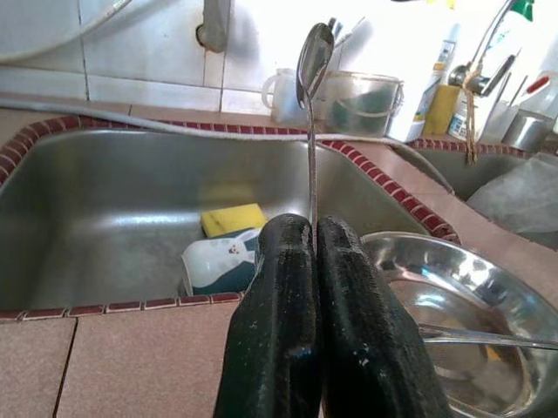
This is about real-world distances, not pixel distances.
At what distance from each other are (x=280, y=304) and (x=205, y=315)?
5.95 inches

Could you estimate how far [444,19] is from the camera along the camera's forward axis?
50.8 centimetres

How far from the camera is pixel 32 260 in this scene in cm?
33.6

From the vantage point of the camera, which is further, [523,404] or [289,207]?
[289,207]

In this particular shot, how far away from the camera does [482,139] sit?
2.301 feet

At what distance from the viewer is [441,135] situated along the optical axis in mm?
683

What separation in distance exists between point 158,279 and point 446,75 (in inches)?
24.66

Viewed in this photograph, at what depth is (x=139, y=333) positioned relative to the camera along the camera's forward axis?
0.601 feet

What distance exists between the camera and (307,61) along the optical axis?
16.2 centimetres

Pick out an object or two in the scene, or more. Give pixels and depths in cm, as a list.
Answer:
- small cup [218,264]: 39.2 cm

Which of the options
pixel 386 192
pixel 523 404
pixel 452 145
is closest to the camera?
pixel 523 404

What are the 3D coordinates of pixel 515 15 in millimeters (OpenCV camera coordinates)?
(399, -326, 592)

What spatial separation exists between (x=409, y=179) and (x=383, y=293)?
1.360ft

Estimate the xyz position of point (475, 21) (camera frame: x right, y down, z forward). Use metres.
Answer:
(0.351, -0.336, 0.628)

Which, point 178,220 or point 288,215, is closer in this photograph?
point 288,215

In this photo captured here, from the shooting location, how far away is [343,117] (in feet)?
1.71

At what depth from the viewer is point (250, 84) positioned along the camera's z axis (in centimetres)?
55.4

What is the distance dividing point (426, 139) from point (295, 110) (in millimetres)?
270
